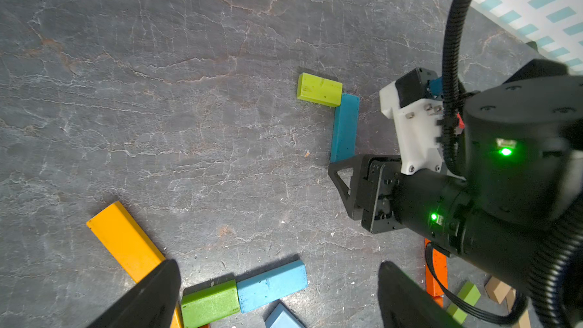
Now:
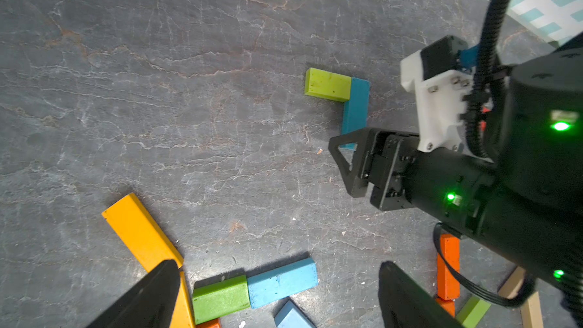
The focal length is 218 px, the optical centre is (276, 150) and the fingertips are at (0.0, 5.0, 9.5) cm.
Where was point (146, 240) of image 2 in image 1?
[133, 248]
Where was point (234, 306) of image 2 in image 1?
[224, 311]
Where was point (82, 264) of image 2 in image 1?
[67, 275]
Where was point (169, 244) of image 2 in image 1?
[156, 251]
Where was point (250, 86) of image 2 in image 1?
[236, 91]
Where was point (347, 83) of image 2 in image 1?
[338, 89]
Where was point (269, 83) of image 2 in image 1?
[255, 88]
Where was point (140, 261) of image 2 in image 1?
[127, 270]
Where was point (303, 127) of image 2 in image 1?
[290, 130]
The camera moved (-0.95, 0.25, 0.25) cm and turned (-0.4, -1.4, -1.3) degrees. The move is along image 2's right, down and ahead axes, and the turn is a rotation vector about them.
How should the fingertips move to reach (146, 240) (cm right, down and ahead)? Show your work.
Same point in image 1: (133, 248)
Lens distortion: small
With the camera's turn undone = (133, 248) rotated by (0.4, 1.4, 1.3) degrees = (139, 242)
Disparity in x = 139 − 146 = -7 px, too small to triangulate
Depth by eye ≈ 22.4 cm
Right of the camera ≈ -13.4 cm
Down from the camera ≈ 8.6 cm
From the fingertips = (right, down, depth) − fingertips = (-13.4, 8.6, 22.4) − (0.0, 5.0, 9.5) = (-13.4, 3.6, 12.9) cm
Between the fingers? no
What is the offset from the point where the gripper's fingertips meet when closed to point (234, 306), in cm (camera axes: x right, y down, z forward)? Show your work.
Same point in image 1: (224, 311)
Lens distortion: small
With the camera's turn undone = (224, 311) rotated by (0.4, 1.4, 1.3) degrees = (226, 307)
Disparity in x = 226 − 234 = -8 px, too small to triangulate
Depth by eye ≈ 24.7 cm
Right of the camera ≈ -4.7 cm
Down from the camera ≈ 16.5 cm
From the fingertips = (right, down, depth) − fingertips = (-4.7, 16.5, 24.7) − (0.0, 5.0, 9.5) = (-4.7, 11.5, 15.2) cm
Between the fingers? no
